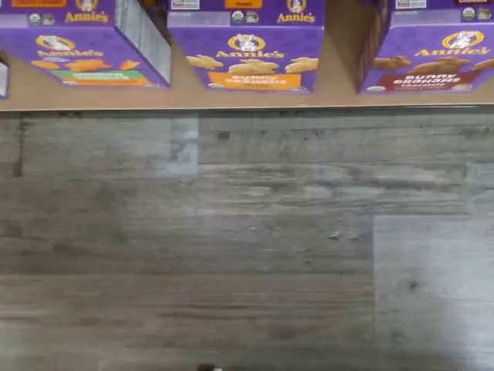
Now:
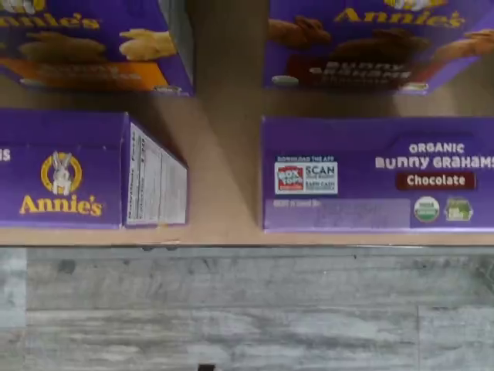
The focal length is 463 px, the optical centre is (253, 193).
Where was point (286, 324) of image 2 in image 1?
[371, 173]
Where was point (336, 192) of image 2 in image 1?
[422, 8]
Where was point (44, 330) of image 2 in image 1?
[210, 176]
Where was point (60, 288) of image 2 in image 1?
[220, 149]
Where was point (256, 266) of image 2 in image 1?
[350, 134]
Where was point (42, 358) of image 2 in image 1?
[208, 194]
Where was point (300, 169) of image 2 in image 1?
out of view
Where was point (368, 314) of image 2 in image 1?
[430, 166]
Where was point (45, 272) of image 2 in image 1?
[210, 139]
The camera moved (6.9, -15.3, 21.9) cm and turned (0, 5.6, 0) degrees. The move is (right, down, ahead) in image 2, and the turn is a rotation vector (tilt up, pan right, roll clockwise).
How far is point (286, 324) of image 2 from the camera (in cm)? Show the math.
Same point in image 1: (371, 173)
Lens distortion: small
With the camera's turn undone = (371, 173) rotated by (0, -5.6, 0) degrees = (324, 173)
Disparity in y = 173 − 324 = -151 px
Pixels from centre = 173 − 193 = -20 px
Depth = (focal length × move down − pixels from centre × move ahead) ÷ disparity = (463 × (-15.3) − (-20) × 21.9) ÷ (-151) = (-7083.9 − (-438)) ÷ (-151) = -6645.9 ÷ (-151) = 44.0 cm
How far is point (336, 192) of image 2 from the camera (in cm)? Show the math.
Same point in image 1: (422, 8)
Lens distortion: small
With the camera's turn undone = (422, 8) rotated by (0, -5.6, 0) degrees = (372, 14)
Disparity in y = 14 − 192 = -178 px
Pixels from centre = 14 − 193 = -179 px
Depth = (focal length × move down − pixels from centre × move ahead) ÷ disparity = (463 × (-15.3) − (-179) × 21.9) ÷ (-178) = (-7083.9 − (-3920.1)) ÷ (-178) = -3163.8 ÷ (-178) = 17.8 cm
